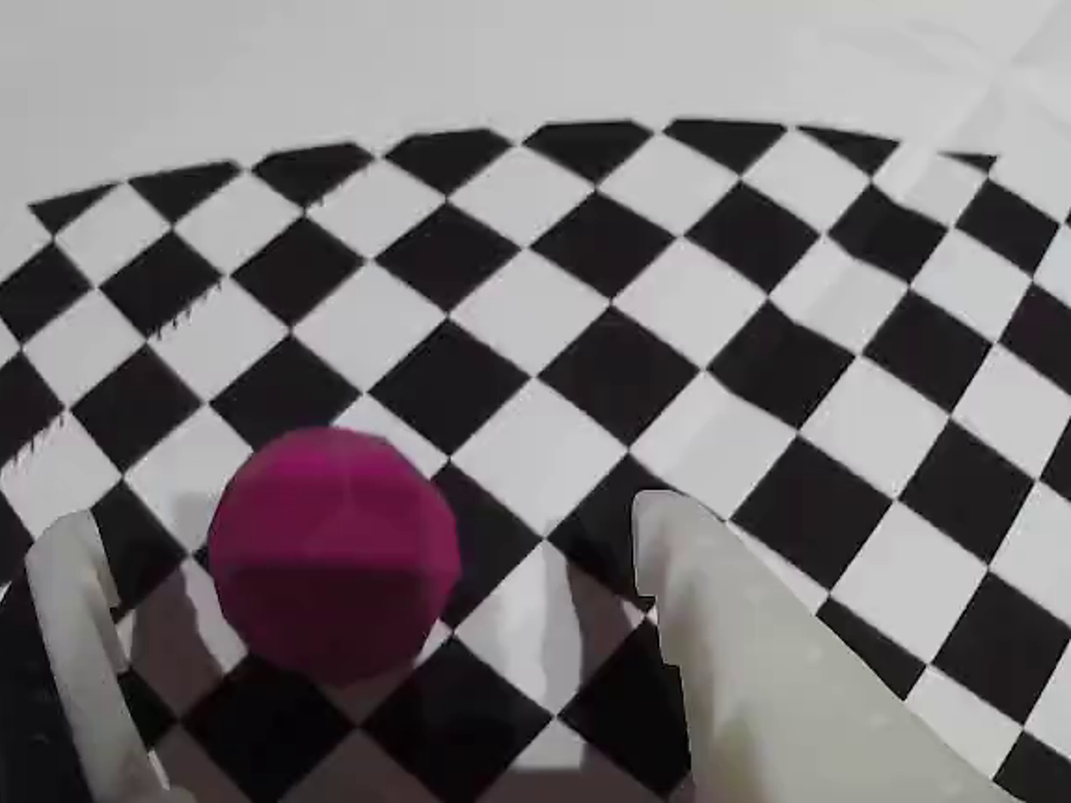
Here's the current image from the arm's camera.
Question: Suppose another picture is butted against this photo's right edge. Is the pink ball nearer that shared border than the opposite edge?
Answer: no

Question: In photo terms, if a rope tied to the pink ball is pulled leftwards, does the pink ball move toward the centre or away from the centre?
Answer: away from the centre

